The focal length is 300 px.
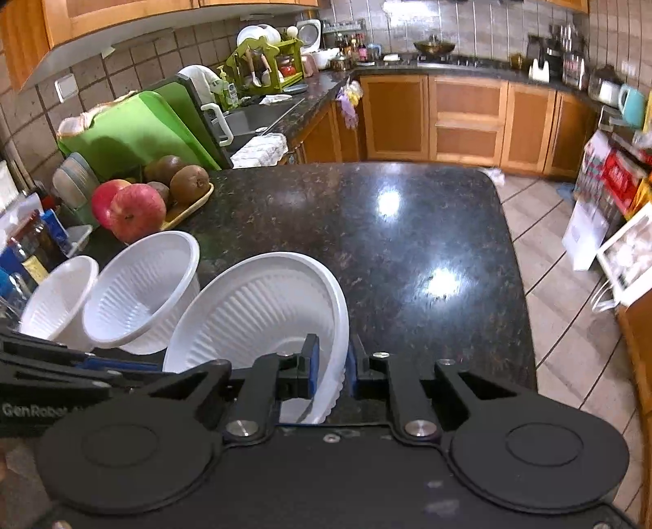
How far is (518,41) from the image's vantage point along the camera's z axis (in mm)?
1819

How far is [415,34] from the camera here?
210.7 cm

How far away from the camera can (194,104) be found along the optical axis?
510 mm

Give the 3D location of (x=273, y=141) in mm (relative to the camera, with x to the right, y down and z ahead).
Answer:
(-218, -442, 974)

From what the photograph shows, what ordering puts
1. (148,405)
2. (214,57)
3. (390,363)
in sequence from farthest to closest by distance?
(214,57) → (390,363) → (148,405)

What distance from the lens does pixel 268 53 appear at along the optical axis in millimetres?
1407

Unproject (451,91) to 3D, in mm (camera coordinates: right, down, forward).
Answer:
(873, -1351, 1910)

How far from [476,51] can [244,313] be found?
10.113 feet

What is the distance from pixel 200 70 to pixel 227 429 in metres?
1.35

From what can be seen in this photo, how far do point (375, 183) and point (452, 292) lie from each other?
0.20 m

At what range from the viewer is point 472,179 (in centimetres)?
36.4

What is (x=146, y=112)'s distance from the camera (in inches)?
15.46

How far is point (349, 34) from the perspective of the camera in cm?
211.5

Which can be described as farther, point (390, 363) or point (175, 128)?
point (175, 128)

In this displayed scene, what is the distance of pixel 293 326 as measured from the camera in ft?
0.57

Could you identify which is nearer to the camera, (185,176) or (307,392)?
(307,392)

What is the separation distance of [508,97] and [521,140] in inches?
15.55

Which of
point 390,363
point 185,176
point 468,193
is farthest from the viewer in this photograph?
point 185,176

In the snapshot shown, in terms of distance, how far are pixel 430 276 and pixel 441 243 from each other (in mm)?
46

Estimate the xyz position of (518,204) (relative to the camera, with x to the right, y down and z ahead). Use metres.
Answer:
(1.379, -0.488, 1.987)

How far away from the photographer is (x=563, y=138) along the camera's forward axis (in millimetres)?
1832

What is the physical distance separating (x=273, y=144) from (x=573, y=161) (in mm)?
2518

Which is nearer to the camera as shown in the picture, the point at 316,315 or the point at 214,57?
the point at 316,315
